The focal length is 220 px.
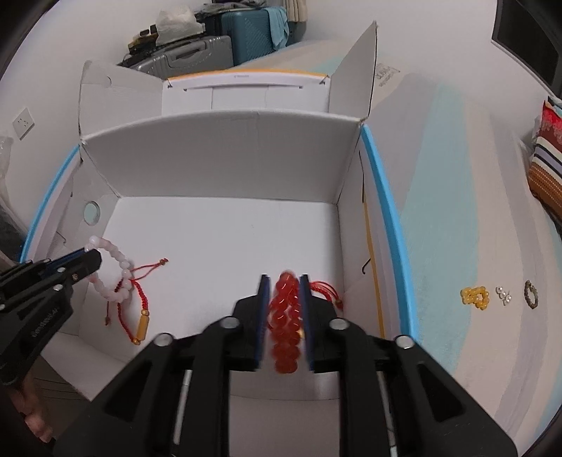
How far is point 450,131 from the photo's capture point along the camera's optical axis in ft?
1.504

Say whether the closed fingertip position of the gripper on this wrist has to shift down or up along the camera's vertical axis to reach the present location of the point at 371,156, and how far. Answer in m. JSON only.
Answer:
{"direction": "up", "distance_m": 0.090}

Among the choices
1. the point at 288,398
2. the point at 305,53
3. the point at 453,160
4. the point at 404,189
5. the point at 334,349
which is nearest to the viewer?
the point at 334,349

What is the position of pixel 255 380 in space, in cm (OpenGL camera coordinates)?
(-2.8, -13.6, -16.0)

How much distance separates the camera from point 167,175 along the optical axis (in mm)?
228

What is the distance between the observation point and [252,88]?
34.1 centimetres

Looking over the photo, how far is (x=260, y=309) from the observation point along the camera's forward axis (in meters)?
0.085

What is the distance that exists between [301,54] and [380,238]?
946mm

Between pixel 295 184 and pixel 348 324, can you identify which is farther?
pixel 295 184

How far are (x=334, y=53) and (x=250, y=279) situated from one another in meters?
1.015

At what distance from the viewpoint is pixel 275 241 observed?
0.235 metres

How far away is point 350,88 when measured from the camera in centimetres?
21.1

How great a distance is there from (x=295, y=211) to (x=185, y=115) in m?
0.163

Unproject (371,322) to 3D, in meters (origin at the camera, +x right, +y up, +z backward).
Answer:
(0.057, -0.062, -0.128)

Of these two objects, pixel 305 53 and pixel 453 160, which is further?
pixel 305 53

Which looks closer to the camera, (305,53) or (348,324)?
(348,324)

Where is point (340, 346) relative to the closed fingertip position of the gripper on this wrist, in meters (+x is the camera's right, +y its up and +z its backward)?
(0.018, -0.004, 0.064)

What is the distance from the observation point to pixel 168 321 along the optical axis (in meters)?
0.183

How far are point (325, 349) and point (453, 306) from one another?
0.232m

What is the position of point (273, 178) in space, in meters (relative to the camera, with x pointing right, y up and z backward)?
(-0.015, 0.055, -0.233)

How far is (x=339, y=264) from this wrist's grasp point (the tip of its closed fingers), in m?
0.108

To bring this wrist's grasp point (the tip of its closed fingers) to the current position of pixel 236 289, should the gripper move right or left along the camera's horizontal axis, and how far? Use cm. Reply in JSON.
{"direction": "left", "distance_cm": 5.1}

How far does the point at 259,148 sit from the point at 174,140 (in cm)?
9.0

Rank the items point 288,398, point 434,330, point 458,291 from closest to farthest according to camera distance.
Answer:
point 288,398 → point 434,330 → point 458,291

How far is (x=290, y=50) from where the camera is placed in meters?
0.734

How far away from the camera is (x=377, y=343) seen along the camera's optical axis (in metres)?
0.067

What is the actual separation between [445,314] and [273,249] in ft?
0.716
